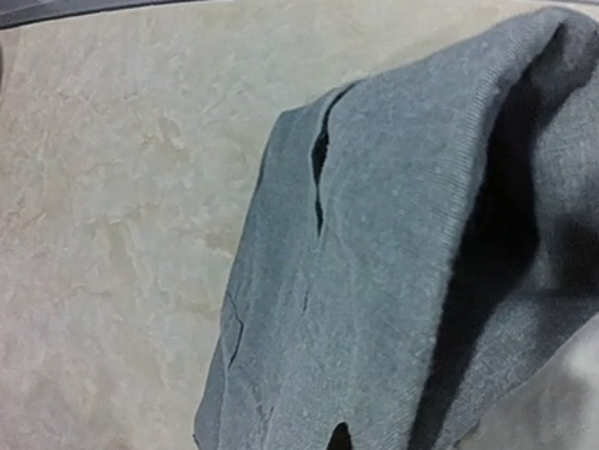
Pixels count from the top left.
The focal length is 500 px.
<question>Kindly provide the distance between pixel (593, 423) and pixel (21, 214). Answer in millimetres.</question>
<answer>514</answer>
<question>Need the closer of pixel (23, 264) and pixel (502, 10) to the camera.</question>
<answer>pixel (502, 10)</answer>
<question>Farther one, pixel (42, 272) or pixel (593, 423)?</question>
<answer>pixel (42, 272)</answer>
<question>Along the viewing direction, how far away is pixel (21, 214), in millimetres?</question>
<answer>460</answer>
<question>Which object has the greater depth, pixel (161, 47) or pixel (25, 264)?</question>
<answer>pixel (25, 264)</answer>
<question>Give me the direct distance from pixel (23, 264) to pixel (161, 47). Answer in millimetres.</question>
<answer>257</answer>
